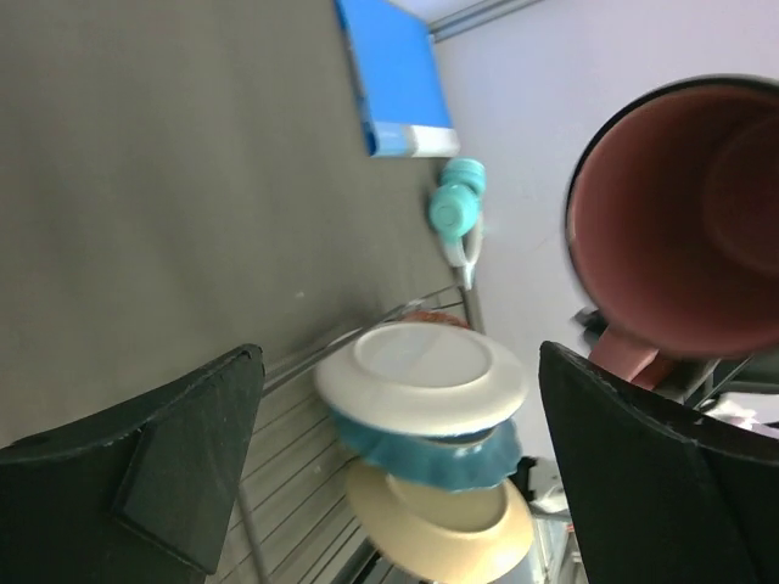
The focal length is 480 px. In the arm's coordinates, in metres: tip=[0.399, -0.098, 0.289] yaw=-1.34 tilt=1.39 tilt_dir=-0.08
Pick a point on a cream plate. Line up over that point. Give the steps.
Cream plate: pixel (453, 538)
Going straight down, the gripper lands at: (25, 401)
Error right in the image ≈ 0.312 m
Error up in the image ≈ -0.100 m
Image right, in the arm's axes = (cos(yaw), sin(yaw)) = (cos(-1.34), sin(-1.34)) = (0.229, -0.973)
Image up, in the arm's axes = (-sin(yaw), cos(yaw)) = (0.973, 0.229)
Move = error right × image right + error up × image up = 0.312 × (0.229, -0.973) + (-0.100) × (0.973, 0.229) = (-0.026, -0.326) m
Goal = tip + move = (0.399, -0.098) + (-0.026, -0.326) = (0.373, -0.424) m
Length of the move = √((-0.026)² + (-0.326)²) = 0.327 m
Lined up before the move (within 0.02 m)? 0.327 ≥ 0.02, so no
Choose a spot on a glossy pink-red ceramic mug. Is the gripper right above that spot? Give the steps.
Glossy pink-red ceramic mug: pixel (672, 215)
Going straight down, the gripper lands at: (25, 401)
Error right in the image ≈ 0.107 m
Error up in the image ≈ 0.075 m
Image right, in the arm's axes = (cos(yaw), sin(yaw)) = (cos(-1.34), sin(-1.34)) = (0.229, -0.973)
Image up, in the arm's axes = (-sin(yaw), cos(yaw)) = (0.973, 0.229)
Move = error right × image right + error up × image up = 0.107 × (0.229, -0.973) + 0.075 × (0.973, 0.229) = (0.097, -0.087) m
Goal = tip + move = (0.399, -0.098) + (0.097, -0.087) = (0.496, -0.185) m
Length of the move = √(0.097² + (-0.087)²) = 0.130 m
Lined up (within 0.02 m)? 0.130 ≥ 0.02, so no
